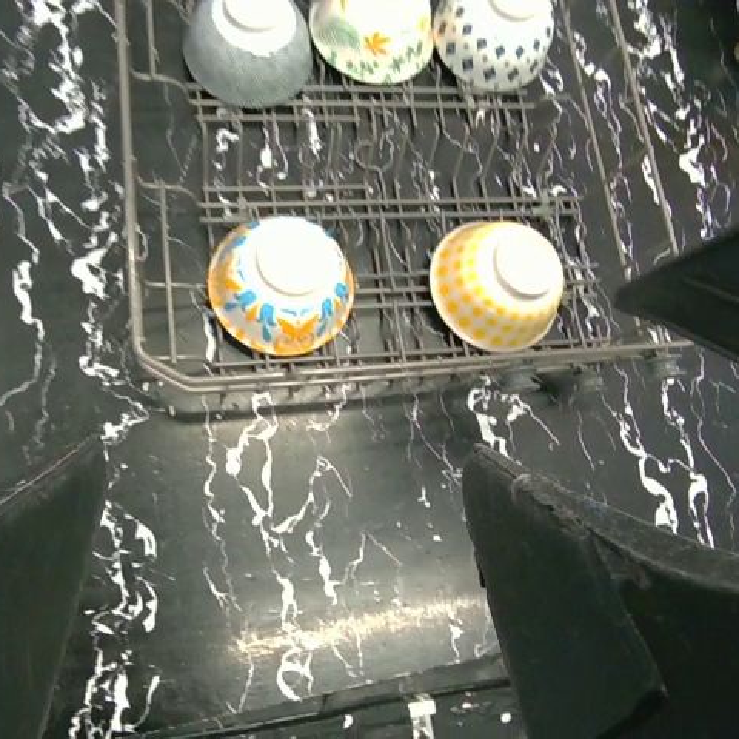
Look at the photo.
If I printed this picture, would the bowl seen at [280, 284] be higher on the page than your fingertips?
Yes.
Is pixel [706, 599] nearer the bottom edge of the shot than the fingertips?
Yes.
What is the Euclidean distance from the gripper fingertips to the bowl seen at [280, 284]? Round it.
I'd put it at 12 inches.
